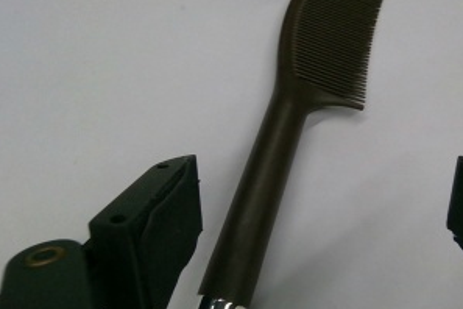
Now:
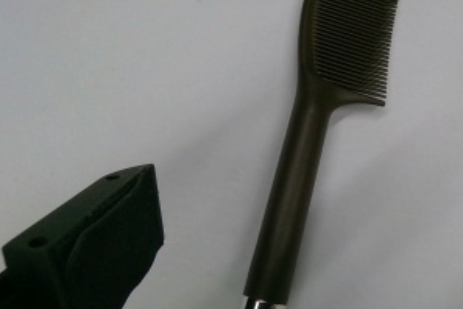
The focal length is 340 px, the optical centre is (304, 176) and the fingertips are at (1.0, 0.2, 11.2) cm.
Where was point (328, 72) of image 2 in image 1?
[306, 74]
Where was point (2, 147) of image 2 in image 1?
out of view
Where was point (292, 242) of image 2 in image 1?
[259, 236]
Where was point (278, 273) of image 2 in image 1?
[241, 270]
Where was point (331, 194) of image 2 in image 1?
[306, 196]
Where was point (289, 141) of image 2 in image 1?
[261, 135]
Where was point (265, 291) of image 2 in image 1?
[225, 290]
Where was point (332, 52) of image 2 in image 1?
[313, 54]
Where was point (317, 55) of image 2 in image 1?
[297, 56]
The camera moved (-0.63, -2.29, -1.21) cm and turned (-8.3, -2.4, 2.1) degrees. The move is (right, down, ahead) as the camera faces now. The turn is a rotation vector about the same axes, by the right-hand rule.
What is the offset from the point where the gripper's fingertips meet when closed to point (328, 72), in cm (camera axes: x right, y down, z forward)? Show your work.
Same point in image 1: (306, 74)
Lens distortion: small
Corrected for the turn = (306, 74) rotated by (8.3, 2.4, -2.1) degrees = (316, 17)
Shift in y = 17 - 72 = -55 px
Pixels from centre = 17 - 176 = -159 px
Depth = (focal length * move down - pixels from centre * move ahead) / shift = (340 * (-2.29) - (-159) * (-1.21)) / (-55) = (-778.6 - 192.39) / (-55) = -970.99 / (-55) = 17.7 cm
Right of the camera = (x - centre x) * depth / focal length = (328 - 304) * 17.7 / 340 = 1.2 cm
Down from the camera = (y - centre y) * depth / focal length = (72 - 176) * 17.7 / 340 = -5.4 cm
Offset = (right, down, depth) - fingertips = (1.2, -5.4, 17.7) - (1.0, 0.2, 11.2) = (0.2, -5.6, 6.5) cm
Would the fingertips close on that exact spot? no
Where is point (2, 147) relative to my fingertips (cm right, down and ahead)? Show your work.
Same point in image 1: out of view, so can't triangulate
Depth by eye ~ 16.1 cm
Right of the camera ~ -14.5 cm
Down from the camera ~ -1.4 cm
Offset = (right, down, depth) - fingertips = (-14.5, -1.4, 16.1) - (1.0, 0.2, 11.2) = (-15.5, -1.6, 4.9) cm
Would the fingertips close on that exact spot? no
